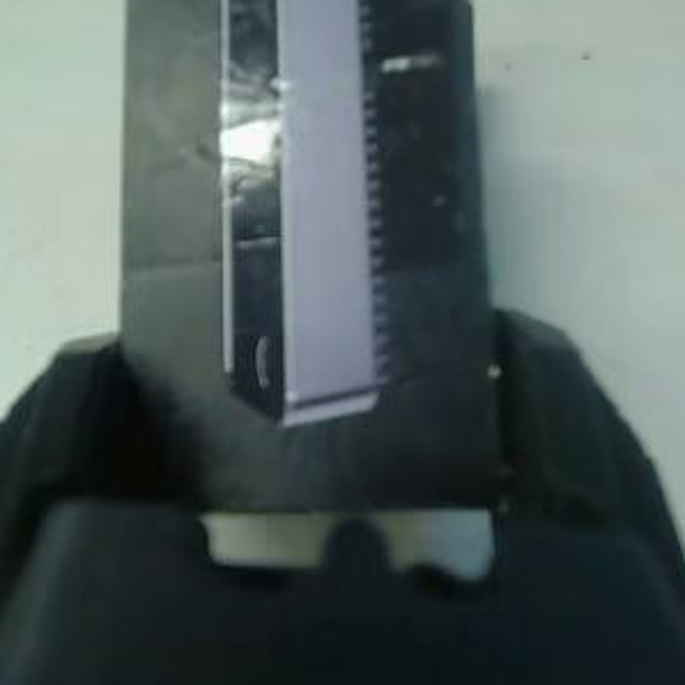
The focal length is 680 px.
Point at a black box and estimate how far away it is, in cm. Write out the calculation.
Pixel: (306, 316)
Edges: (126, 185), (477, 166)
Span in the image = sqrt((477 - 126)^2 + (185 - 166)^2) = 352 px
Real span: about 5.2 cm
Distance from the camera = focal length * real span / span in the image = 680 * 5.2 / 352 = 10.0 cm
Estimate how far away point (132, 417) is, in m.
0.096
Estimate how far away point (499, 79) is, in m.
0.171
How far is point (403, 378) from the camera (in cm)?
9.2
